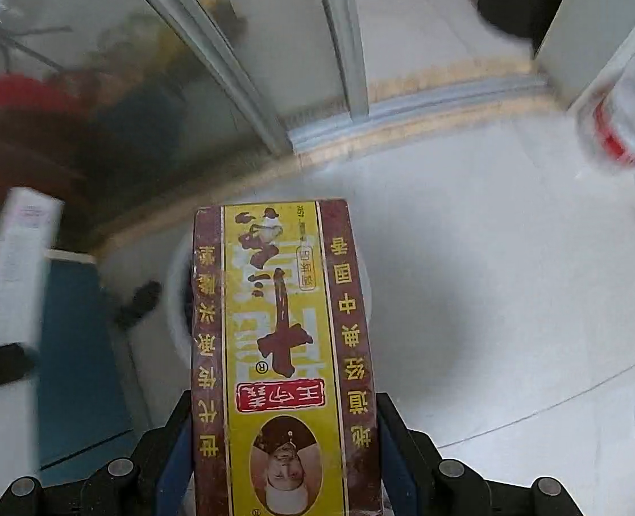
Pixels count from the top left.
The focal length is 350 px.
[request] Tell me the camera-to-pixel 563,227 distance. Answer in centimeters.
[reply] About 53.5 centimeters.
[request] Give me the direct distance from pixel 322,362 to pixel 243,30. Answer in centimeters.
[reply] About 43.8 centimeters.
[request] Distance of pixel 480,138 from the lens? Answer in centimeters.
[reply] About 57.9 centimeters.
